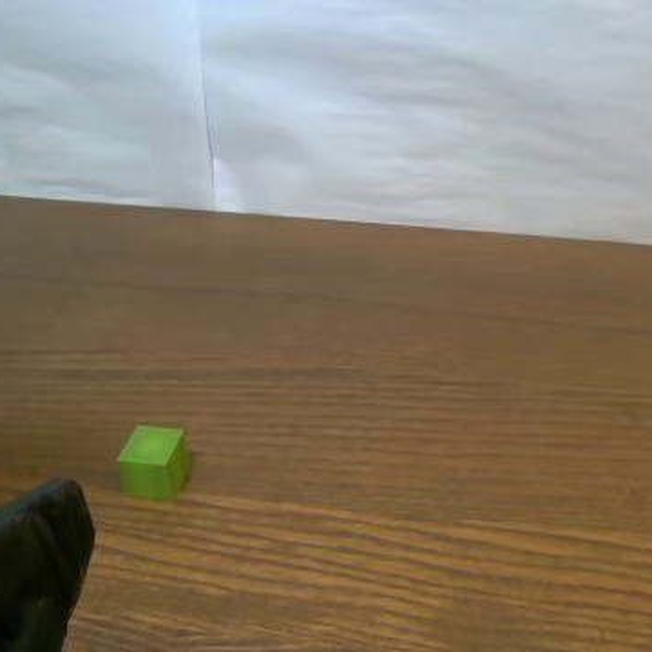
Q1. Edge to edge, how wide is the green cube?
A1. 1.5 in.

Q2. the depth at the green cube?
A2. 11.9 in.

